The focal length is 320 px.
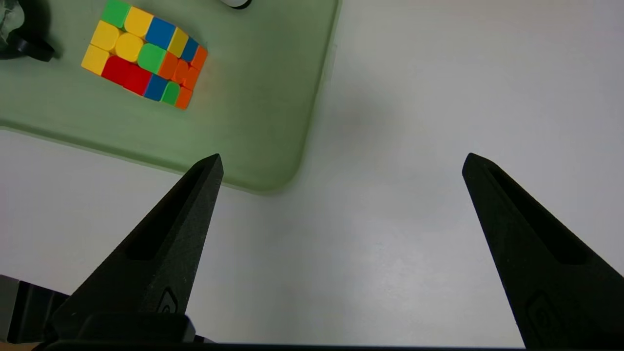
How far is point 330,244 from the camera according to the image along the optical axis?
27.2cm

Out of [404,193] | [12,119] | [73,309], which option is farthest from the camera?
[12,119]

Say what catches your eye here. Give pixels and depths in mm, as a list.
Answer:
- cube [146, 53]: 220 mm

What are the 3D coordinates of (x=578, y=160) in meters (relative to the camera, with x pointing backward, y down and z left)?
(-0.251, -0.014, -0.212)

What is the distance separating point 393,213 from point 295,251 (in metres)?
0.09

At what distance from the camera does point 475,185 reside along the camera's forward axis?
0.11 meters

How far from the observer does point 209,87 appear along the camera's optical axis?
0.27 meters

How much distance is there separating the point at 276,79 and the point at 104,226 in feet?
0.68

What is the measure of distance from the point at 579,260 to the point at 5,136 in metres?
0.42

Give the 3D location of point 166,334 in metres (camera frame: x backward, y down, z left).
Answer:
(-0.055, 0.027, 0.026)

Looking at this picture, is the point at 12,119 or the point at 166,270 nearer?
the point at 166,270

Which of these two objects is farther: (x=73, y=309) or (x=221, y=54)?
(x=221, y=54)

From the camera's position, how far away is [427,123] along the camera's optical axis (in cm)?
26.1

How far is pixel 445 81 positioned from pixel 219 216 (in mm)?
224

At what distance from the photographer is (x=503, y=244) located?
92mm

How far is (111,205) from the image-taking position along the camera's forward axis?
28.9cm

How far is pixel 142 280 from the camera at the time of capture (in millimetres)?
67

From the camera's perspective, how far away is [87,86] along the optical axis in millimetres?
285
